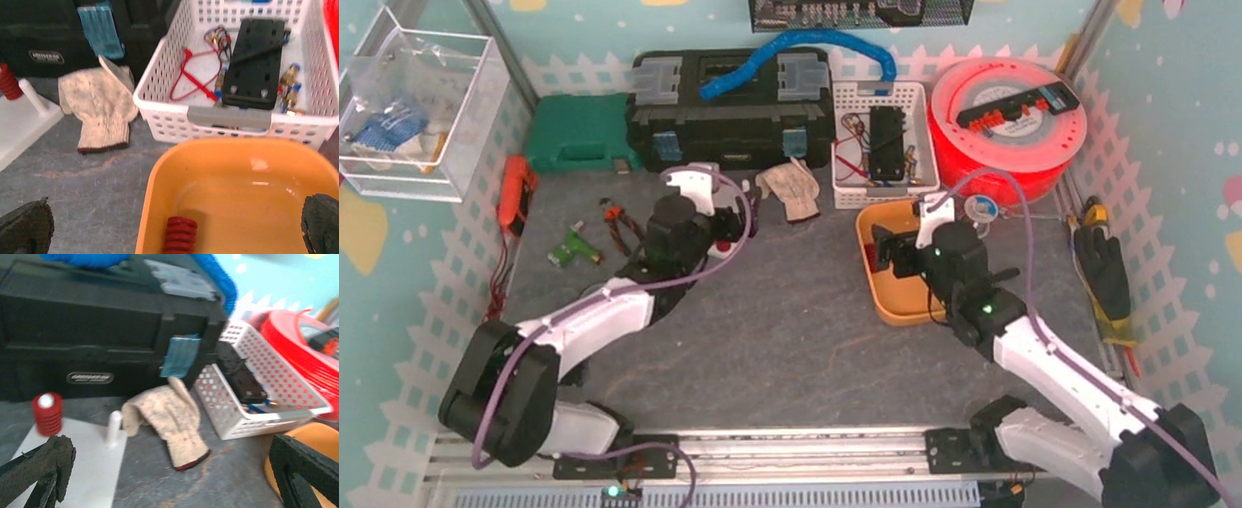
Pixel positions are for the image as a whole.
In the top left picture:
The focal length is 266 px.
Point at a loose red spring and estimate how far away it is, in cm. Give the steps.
Location: (178, 248)
Edge pixels: (163, 246), (194, 251)
Apparent size = sqrt((194 - 163)**2 + (251 - 246)**2) = 31 px
Actual size ~ 2.8 cm
Depth = focal length * actual size / apparent size = 266 * 2.8 / 31 = 24.0 cm
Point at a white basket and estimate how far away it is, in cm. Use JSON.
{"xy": [258, 118], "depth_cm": 24.3}
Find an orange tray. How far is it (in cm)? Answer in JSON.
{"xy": [237, 156], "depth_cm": 26.2}
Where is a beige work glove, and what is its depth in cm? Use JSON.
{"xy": [97, 108], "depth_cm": 34.8}
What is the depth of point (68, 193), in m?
0.314
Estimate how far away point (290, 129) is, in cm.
25.6
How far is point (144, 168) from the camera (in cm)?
32.1
